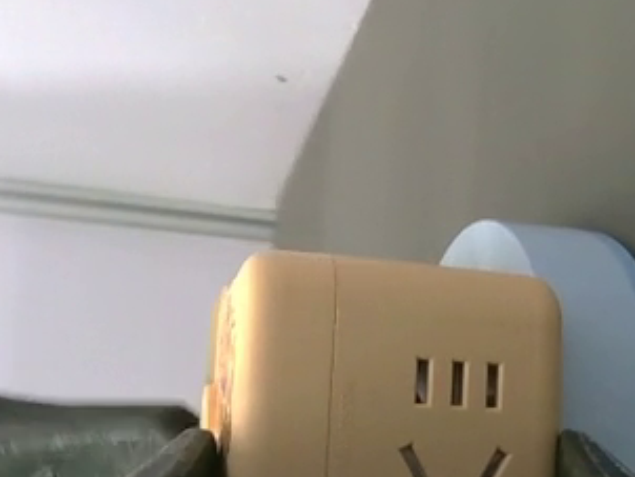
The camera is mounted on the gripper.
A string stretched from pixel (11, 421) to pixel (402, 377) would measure 12cm.
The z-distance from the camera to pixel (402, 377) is 13cm.
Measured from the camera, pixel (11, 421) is 20cm away.
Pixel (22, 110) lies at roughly 75cm from the camera.
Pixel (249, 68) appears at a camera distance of 64cm.
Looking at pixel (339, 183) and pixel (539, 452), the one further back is pixel (339, 183).
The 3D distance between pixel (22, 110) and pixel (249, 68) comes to 23cm.
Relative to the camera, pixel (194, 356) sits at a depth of 91cm.
